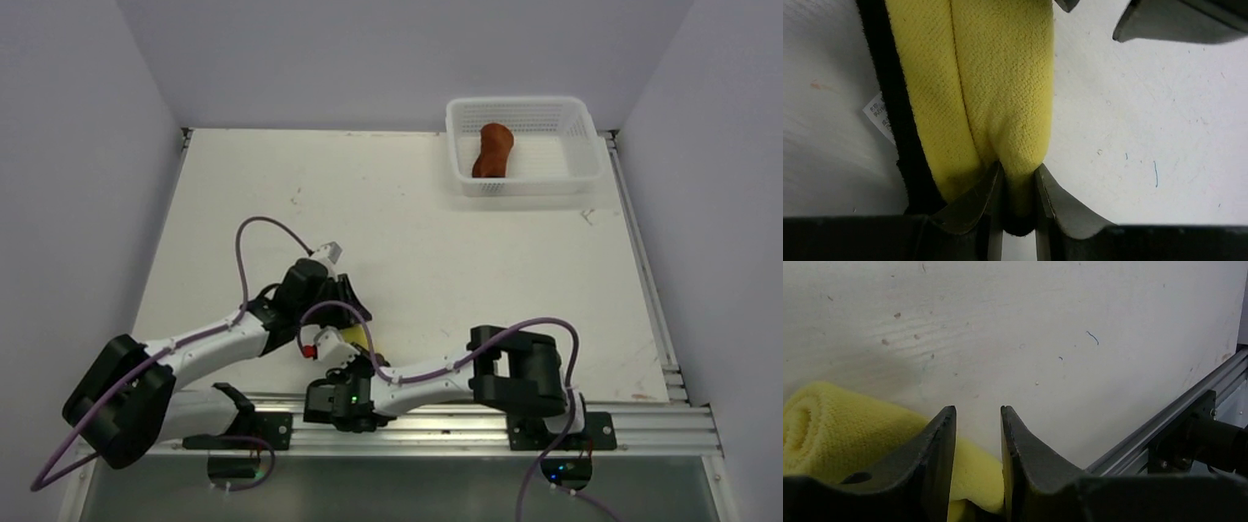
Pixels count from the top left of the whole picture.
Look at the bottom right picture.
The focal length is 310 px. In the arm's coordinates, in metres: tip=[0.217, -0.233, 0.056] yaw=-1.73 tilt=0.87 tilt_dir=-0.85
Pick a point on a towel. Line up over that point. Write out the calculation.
Towel: at (823, 432)
Going straight down, the gripper lands at: (932, 384)
Error right in the picture ≈ -0.066 m
Error up in the picture ≈ 0.010 m, ignoring height (the point only appears below the landing spot because of the viewpoint)
Picture right, in the arm's axes = (cos(yaw), sin(yaw)) = (cos(-1.73), sin(-1.73)) = (-0.159, -0.987)
Picture up, in the arm's axes = (-sin(yaw), cos(yaw)) = (0.987, -0.159)
Move = error right × picture right + error up × picture up = -0.066 × (-0.159, -0.987) + 0.010 × (0.987, -0.159) = (0.020, 0.064) m
Target = tip + move = (0.217, -0.233) + (0.020, 0.064) = (0.237, -0.169) m
Length of the move = √(0.020² + 0.064²) = 0.067 m
Lined up to begin with (within 0.02 m)? 0.067 ≥ 0.02, so no
